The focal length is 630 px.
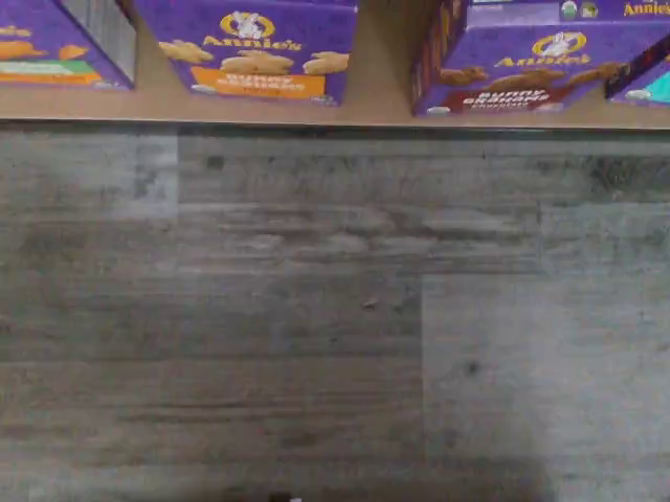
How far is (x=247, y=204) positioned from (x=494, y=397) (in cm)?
32.1

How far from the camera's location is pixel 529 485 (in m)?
0.65

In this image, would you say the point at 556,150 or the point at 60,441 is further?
the point at 556,150

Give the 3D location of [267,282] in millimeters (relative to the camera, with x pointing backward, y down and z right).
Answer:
(-640, 21, -78)

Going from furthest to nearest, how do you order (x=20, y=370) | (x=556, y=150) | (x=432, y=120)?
(x=556, y=150) → (x=20, y=370) → (x=432, y=120)

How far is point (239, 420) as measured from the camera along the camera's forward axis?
0.63 m

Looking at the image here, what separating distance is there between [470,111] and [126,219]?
1.150 ft

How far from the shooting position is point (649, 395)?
658 millimetres

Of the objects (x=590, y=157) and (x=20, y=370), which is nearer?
(x=20, y=370)

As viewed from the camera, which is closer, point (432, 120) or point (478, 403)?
point (432, 120)

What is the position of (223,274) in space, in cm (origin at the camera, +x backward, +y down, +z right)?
(-63.7, 1.2, -12.2)

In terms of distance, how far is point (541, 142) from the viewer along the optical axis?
0.66 metres

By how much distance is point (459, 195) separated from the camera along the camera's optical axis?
65.7cm

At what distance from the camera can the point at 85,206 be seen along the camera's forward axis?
0.63 meters

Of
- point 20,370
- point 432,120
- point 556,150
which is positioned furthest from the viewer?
point 556,150

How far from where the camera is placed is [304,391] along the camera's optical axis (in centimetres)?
63.7

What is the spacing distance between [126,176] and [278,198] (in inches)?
6.05

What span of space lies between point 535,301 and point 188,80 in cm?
40.0

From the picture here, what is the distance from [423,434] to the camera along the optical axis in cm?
64.2

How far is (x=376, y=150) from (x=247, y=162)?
13.3cm

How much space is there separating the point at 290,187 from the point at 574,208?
0.973ft

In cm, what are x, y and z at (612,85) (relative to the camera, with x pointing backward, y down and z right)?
(-57.6, -16.0, 24.3)

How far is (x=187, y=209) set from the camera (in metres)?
0.64
